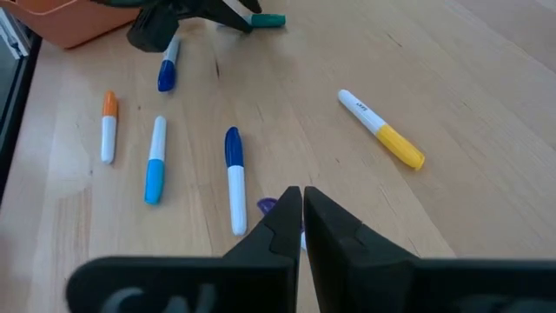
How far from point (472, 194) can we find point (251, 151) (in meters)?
0.157

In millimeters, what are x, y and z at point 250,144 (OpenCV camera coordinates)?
(-22, -10, 234)

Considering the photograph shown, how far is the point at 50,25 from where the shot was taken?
34.4cm

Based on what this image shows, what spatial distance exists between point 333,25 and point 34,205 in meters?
0.330

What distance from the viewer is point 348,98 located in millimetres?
227

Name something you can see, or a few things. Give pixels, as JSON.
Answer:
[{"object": "purple-capped marker", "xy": [268, 207]}]

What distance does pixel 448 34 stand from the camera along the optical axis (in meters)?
0.252

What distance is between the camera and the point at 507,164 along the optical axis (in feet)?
0.603

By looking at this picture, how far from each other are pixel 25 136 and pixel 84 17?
163 mm

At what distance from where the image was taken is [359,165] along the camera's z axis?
0.205 meters

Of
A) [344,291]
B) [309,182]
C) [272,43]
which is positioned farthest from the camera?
[272,43]

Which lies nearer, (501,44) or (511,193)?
(511,193)

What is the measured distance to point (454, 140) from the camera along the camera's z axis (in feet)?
0.655

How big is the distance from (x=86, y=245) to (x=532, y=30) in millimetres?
402

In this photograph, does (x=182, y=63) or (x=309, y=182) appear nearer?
(x=309, y=182)

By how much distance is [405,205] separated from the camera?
0.603 feet

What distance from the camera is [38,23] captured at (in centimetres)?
33.9

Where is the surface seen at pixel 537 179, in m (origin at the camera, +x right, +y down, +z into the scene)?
(0.163, 0.014, 0.176)
